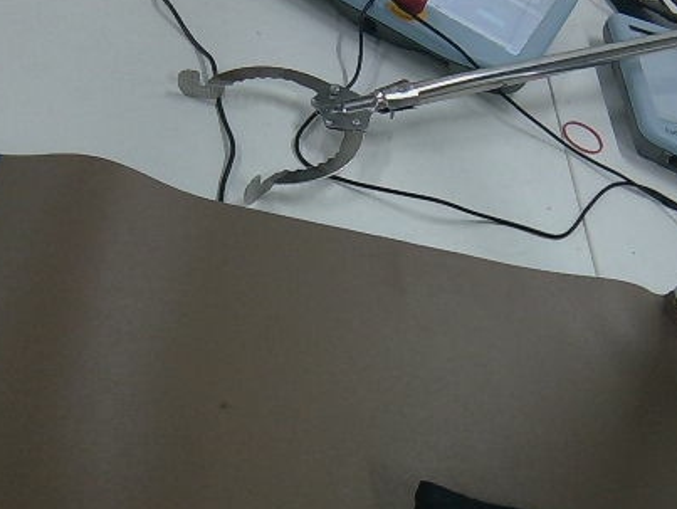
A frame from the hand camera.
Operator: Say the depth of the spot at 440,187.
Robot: around 62.7 centimeters
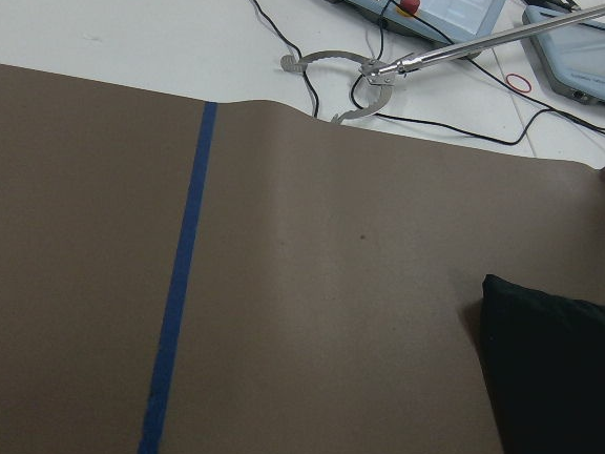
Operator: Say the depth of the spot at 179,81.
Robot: around 56.7 centimeters
